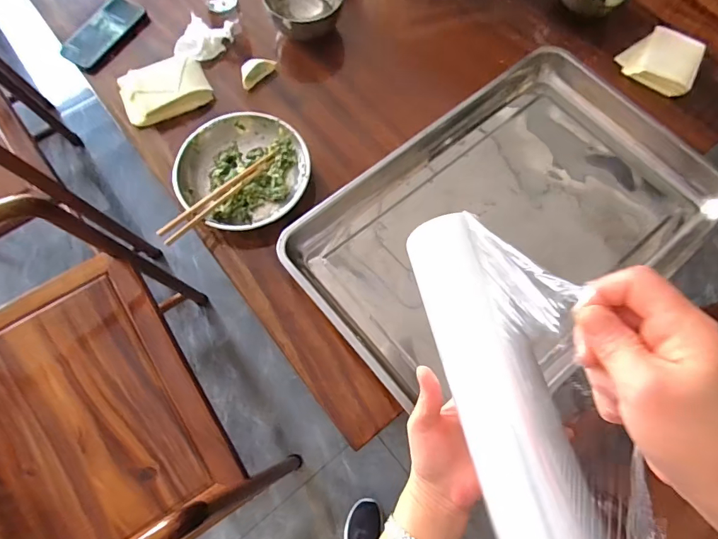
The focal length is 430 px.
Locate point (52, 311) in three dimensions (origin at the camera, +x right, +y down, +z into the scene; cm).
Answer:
(-59.6, 8.3, 82.9)

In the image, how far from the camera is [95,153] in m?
1.436

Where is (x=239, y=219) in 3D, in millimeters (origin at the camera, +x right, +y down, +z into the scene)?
(-177, -73, 635)

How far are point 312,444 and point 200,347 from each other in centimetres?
41.5

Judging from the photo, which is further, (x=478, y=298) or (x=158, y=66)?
(x=158, y=66)

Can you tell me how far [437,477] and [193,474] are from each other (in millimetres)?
587

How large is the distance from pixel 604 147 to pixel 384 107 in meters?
0.363

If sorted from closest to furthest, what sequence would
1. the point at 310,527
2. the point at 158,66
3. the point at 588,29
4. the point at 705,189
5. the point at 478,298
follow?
the point at 478,298, the point at 705,189, the point at 158,66, the point at 588,29, the point at 310,527

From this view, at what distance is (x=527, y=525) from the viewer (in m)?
0.275

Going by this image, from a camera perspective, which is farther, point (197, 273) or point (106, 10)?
point (197, 273)

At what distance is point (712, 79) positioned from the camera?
74.7 centimetres

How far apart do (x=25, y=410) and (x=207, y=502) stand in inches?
17.22

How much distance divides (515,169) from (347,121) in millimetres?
279

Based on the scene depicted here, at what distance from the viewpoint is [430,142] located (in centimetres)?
65.3

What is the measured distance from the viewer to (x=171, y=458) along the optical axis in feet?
2.484

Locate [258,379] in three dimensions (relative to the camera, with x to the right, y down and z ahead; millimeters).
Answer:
(-279, 306, 1174)

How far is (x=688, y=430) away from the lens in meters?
0.182

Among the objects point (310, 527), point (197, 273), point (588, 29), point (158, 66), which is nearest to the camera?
point (158, 66)

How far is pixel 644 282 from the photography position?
0.214 meters

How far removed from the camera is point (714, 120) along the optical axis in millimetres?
714

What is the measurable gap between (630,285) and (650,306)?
0.55 inches

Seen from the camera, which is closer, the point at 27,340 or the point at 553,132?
the point at 553,132

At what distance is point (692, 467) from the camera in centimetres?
18.0
